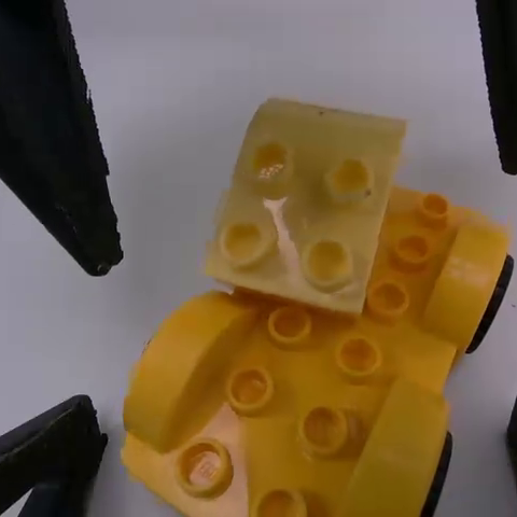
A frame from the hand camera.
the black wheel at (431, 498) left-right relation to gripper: Right
